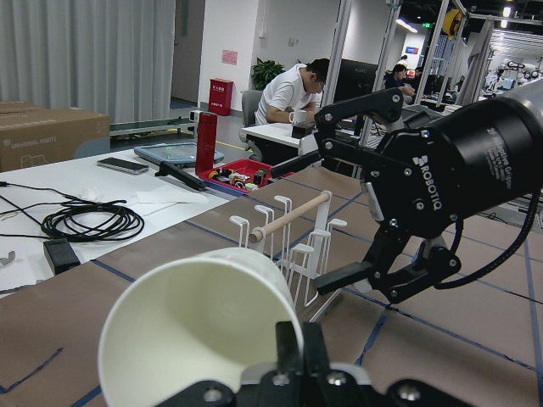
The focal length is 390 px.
[request] Note to self: check how much farther pixel (8, 293) is from the camera than pixel (266, 357). Use m.
[reply] 0.476
[request] Based on this photo, what's the distance between pixel (243, 359) and pixel (8, 293)? Use m.
[reply] 0.659
[request] Please identify which of pixel (45, 290) and pixel (243, 359) is nearest the camera.
[reply] pixel (243, 359)
[request] Measured from the camera, is pixel (504, 336) farther than pixel (27, 241)? Answer yes or no.
[reply] no
[request] Does pixel (428, 220) lie beyond 0.13 m of the camera? Answer yes or no.
[reply] yes
